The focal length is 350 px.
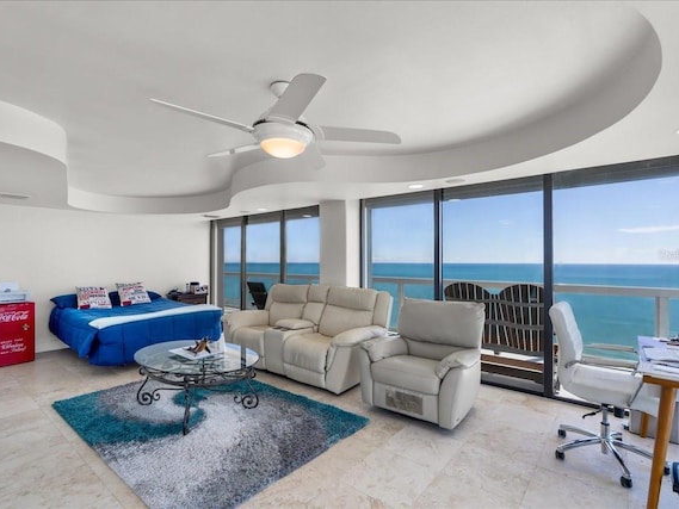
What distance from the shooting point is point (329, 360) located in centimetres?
358

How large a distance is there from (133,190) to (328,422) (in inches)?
179

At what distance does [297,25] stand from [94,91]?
4.95 ft

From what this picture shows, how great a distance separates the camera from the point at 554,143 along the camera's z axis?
109 inches

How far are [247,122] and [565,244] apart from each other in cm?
326

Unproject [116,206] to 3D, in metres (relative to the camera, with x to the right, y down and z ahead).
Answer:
(-3.66, -0.78, 5.75)

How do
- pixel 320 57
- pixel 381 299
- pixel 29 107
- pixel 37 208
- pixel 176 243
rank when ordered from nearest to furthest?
pixel 320 57 → pixel 29 107 → pixel 381 299 → pixel 37 208 → pixel 176 243

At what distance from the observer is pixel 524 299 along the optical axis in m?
3.80

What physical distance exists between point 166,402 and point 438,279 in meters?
3.26

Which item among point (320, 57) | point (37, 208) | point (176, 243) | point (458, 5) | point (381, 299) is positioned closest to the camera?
point (458, 5)

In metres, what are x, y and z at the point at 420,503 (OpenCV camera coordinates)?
(0.47, 1.44, 2.04)

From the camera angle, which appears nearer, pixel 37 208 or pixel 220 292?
pixel 37 208

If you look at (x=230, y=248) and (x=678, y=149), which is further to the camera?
(x=230, y=248)

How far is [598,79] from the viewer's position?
2138 millimetres

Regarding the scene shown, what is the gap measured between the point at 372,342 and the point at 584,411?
204 centimetres

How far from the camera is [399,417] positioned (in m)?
3.13

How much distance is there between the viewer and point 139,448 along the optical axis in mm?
2556

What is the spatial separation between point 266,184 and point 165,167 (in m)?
1.23

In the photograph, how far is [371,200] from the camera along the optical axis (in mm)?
5040

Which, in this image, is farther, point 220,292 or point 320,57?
point 220,292

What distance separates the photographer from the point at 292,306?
16.0 ft

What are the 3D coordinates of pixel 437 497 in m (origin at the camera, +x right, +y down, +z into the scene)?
(0.58, 1.44, 2.09)

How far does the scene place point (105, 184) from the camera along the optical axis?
4.87 metres
